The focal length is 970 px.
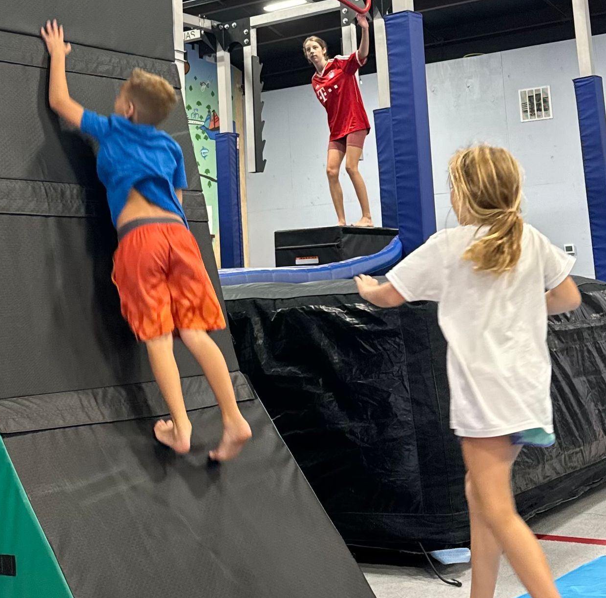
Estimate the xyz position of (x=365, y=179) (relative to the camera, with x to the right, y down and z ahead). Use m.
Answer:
(0.85, -1.62, 13.13)

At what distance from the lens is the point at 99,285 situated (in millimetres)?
2791

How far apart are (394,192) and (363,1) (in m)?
3.38

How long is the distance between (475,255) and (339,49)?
12.0 m

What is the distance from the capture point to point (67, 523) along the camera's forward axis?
232 centimetres

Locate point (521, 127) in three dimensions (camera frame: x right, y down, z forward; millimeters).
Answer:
(2722, -2150, 12147)

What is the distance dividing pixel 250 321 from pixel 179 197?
1026 millimetres

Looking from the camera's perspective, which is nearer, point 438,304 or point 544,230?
point 438,304

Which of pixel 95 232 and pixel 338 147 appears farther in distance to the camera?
pixel 338 147

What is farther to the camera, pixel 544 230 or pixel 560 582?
pixel 544 230

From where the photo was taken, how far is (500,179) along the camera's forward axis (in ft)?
7.60

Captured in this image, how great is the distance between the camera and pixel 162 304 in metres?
2.68

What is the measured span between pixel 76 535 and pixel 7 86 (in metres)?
1.28

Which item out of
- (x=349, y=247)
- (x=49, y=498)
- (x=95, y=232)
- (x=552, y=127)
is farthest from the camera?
(x=552, y=127)

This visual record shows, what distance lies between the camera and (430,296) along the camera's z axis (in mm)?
2409

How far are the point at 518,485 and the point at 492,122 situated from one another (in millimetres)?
9321

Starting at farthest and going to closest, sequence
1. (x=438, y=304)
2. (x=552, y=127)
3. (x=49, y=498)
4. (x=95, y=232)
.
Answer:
1. (x=552, y=127)
2. (x=438, y=304)
3. (x=95, y=232)
4. (x=49, y=498)

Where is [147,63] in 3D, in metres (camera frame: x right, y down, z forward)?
(-0.51, -0.78, 3.13)

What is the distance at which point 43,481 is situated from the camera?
2.37 metres

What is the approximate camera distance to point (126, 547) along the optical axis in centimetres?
239

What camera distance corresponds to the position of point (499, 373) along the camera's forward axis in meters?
2.26

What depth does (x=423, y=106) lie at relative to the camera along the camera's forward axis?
5.41m

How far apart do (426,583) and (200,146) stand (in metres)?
9.69
